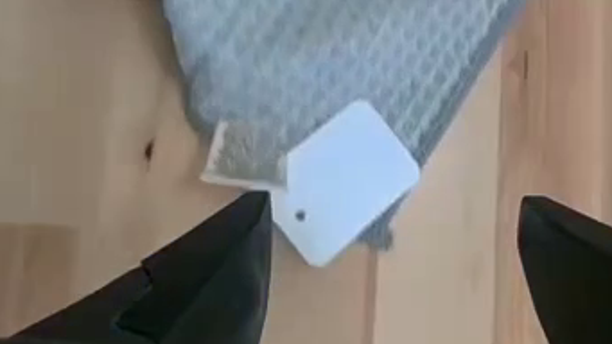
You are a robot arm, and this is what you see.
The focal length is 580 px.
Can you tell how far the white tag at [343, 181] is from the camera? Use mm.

197

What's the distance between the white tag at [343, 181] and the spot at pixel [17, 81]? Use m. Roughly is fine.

0.11

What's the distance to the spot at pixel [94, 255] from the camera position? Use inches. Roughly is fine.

7

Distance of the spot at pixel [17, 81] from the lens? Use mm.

178

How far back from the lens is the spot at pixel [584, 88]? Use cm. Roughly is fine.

22

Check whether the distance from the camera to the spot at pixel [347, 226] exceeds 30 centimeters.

no

